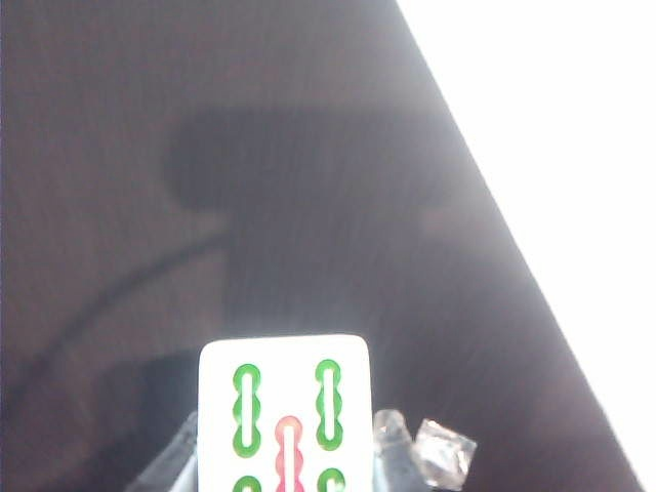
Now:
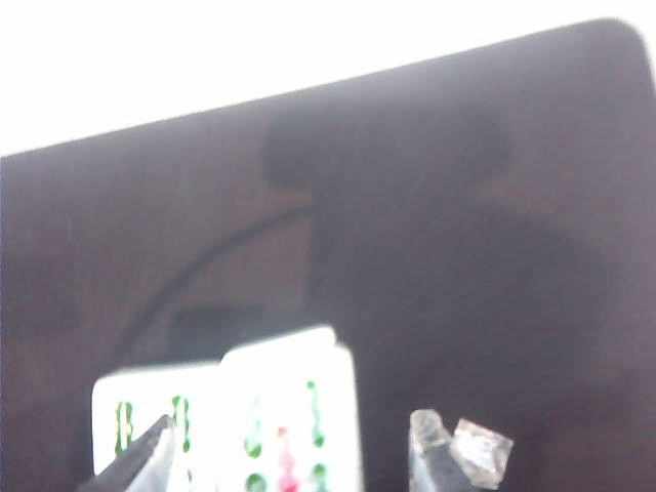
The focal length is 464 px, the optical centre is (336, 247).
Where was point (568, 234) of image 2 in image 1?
[216, 30]
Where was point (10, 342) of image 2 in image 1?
out of view
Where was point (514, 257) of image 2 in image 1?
[148, 66]
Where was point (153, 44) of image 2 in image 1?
out of view
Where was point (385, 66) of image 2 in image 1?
out of view
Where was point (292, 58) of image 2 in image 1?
out of view
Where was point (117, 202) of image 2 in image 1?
out of view
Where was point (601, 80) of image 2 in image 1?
out of view
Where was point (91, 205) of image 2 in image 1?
out of view
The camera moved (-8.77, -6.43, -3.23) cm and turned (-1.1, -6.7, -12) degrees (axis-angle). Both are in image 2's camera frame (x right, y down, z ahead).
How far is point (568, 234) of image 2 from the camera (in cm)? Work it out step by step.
In image 1: (216, 30)
Lens distortion: small
Corrected for the turn = (216, 30) rotated by (1.1, 6.7, 12) degrees = (319, 8)
Parallax in x = 319 − 568 = -249 px
Pixels from centre = 319 − 336 = -17 px
Depth = (focal length × move right − pixels from centre × move ahead) / parallax = (464 × (-8.77) − (-17) × (-3.23)) / (-249) = (-4069.28 − 54.91) / (-249) = -4124.19 / (-249) = 16.6 cm
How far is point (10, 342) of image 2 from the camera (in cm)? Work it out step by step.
In image 1: out of view, so can't triangulate
Estimated depth ≈ 14.8 cm
